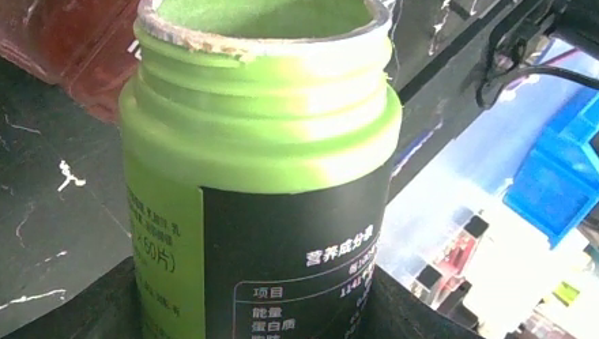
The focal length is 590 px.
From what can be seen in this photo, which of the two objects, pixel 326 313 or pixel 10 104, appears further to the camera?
pixel 10 104

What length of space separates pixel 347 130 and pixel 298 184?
11 mm

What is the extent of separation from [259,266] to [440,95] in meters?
0.35

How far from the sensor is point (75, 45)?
0.435ft

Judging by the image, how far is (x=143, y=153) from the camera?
0.09 metres

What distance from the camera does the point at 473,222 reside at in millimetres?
906

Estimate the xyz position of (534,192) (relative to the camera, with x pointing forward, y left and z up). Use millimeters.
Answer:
(933, -361, -37)

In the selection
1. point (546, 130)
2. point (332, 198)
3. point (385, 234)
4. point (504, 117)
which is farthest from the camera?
point (546, 130)

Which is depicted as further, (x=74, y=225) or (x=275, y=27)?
(x=74, y=225)

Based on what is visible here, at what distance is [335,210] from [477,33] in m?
0.34

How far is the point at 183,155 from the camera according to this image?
0.09 metres

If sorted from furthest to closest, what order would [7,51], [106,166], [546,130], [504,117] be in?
[546,130], [504,117], [106,166], [7,51]

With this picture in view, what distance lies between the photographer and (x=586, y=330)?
2.54 metres

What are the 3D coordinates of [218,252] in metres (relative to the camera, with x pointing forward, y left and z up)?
(0.093, 0.013, -0.013)

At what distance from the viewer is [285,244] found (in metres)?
0.09

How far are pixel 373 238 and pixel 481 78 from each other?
380mm

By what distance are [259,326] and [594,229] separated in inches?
38.64

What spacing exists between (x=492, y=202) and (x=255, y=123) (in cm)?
93.5

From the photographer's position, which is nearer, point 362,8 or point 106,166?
point 362,8

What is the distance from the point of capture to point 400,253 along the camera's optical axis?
66.3cm

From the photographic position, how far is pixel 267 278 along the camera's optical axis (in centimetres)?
9.5

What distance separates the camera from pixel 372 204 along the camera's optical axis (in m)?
0.10

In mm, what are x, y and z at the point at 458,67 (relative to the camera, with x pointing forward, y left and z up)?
(408, -106, 68)
